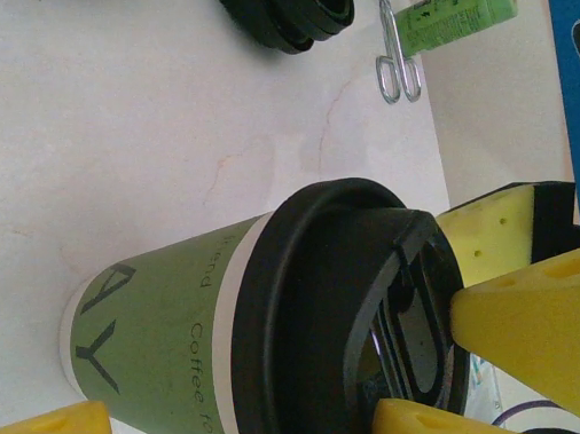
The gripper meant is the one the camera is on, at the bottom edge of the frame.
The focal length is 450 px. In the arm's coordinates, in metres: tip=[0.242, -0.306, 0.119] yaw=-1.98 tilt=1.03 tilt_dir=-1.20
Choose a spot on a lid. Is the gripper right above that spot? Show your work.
Lid: at (324, 348)
Spot straight below the gripper: (240, 423)
Offset right in the image ≈ 0.004 m
Offset up in the image ≈ 0.016 m
Image right, in the arm's axes = (cos(yaw), sin(yaw)) = (cos(-1.98), sin(-1.98)) = (-0.398, -0.917)
Image up, in the arm's axes = (-sin(yaw), cos(yaw)) = (0.917, -0.398)
Move = offset right · image right + offset up · image up = 0.004 · (-0.398, -0.917) + 0.016 · (0.917, -0.398) = (0.013, -0.010) m
Goal = tip + move = (0.242, -0.306) + (0.013, -0.010) = (0.255, -0.316) m
Distance to move = √(0.013² + (-0.010)²) = 0.016 m
Lined up (within 0.02 m)? 0.016 < 0.02, so yes
